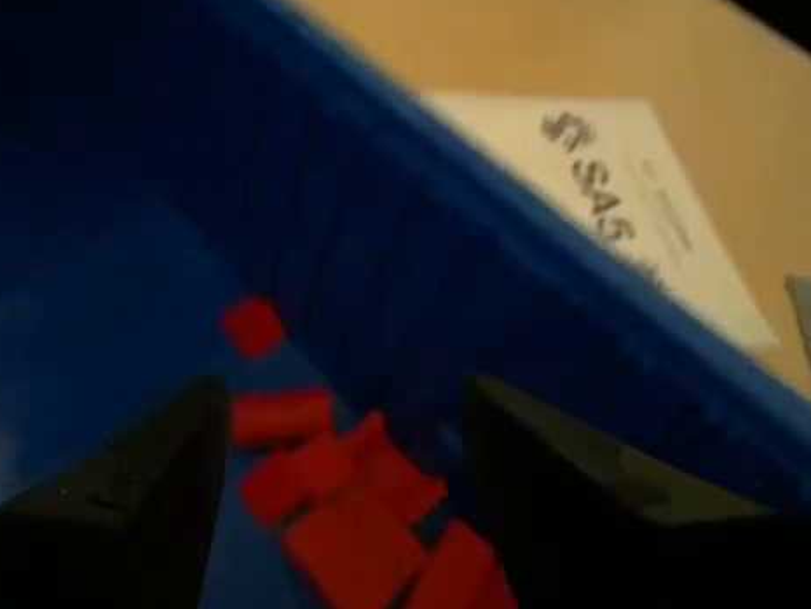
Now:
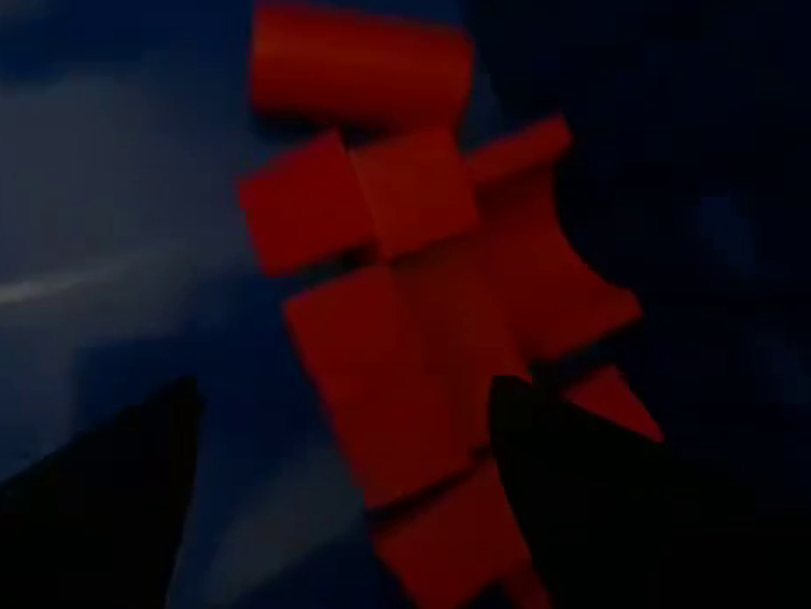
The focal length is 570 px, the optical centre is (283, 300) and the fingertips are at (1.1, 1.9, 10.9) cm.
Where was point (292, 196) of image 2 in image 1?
[266, 482]
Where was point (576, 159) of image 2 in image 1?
[392, 422]
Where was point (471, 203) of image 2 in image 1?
[349, 459]
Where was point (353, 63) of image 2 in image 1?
[280, 415]
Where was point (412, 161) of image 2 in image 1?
[317, 451]
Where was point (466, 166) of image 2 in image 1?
[342, 445]
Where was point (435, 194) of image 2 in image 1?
[331, 461]
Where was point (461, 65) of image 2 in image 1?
[327, 402]
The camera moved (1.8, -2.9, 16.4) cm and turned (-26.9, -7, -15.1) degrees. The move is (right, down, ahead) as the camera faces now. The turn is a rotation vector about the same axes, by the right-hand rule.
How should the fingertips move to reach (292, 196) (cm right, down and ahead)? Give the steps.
Same point in image 1: (266, 482)
Lens distortion: small, but the shift is too small to rely on once the turn is undone
Estimated depth ~ 15.6 cm
Right of the camera = (x - centre x) * depth / focal length = (292 - 283) * 15.6 / 570 = 0.2 cm
Down from the camera = (y - centre y) * depth / focal length = (196 - 300) * 15.6 / 570 = -2.8 cm
From the fingertips = (right, down, depth) - fingertips = (0.2, -2.8, 15.6) - (1.1, 1.9, 10.9) = (-0.9, -4.7, 4.7) cm
If I closed now, would that point be between the fingertips? no
